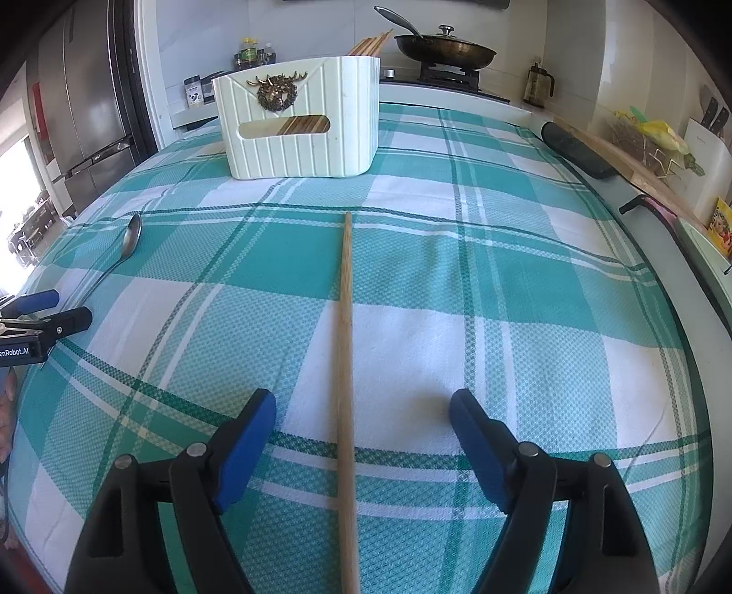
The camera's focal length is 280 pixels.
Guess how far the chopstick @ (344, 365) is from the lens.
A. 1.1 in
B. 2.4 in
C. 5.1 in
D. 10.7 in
C

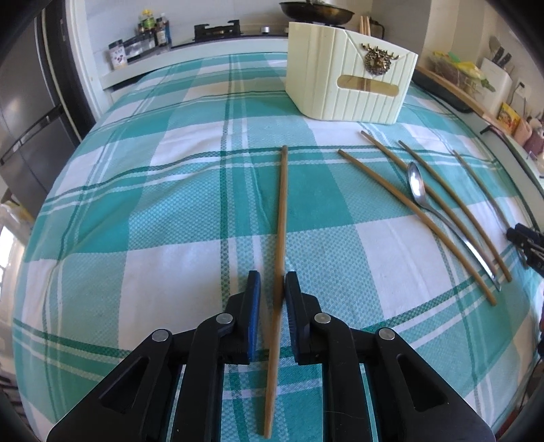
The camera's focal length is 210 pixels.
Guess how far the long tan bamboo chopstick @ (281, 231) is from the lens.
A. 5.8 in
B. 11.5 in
A

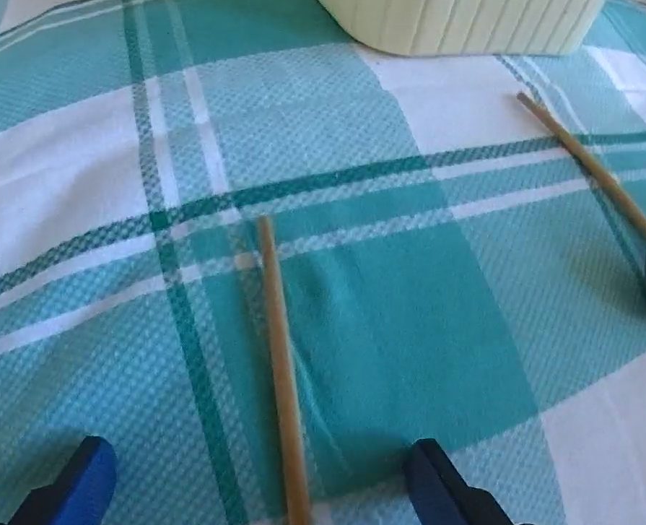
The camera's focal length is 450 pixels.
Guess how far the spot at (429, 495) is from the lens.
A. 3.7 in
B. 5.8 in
A

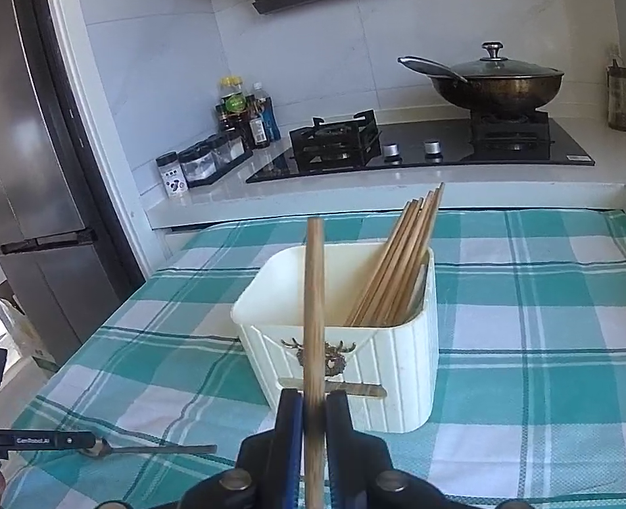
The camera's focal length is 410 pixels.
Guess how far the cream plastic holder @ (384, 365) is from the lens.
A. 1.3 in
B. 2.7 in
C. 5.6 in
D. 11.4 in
D

